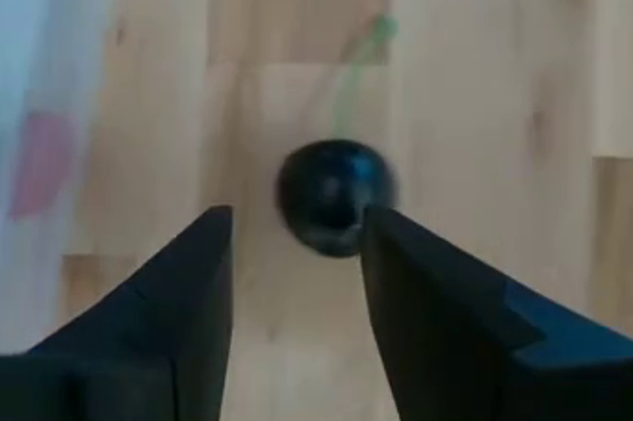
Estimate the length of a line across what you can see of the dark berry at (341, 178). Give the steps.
True span ≈ 2.5 cm
Edges: (296, 237), (368, 145)
Apparent span = √((368 − 296)² + (237 − 145)²) = 117 px
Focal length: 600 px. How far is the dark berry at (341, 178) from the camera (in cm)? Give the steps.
Depth = focal length × true span ÷ apparent span = 600 × 2.5 ÷ 117 = 12.8 cm
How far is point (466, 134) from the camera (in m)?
0.135
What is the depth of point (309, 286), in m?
0.140
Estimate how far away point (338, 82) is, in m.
0.141
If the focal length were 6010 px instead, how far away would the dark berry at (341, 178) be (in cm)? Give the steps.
Depth = focal length × true span ÷ apparent span = 6010 × 2.5 ÷ 117 = 128.4 cm
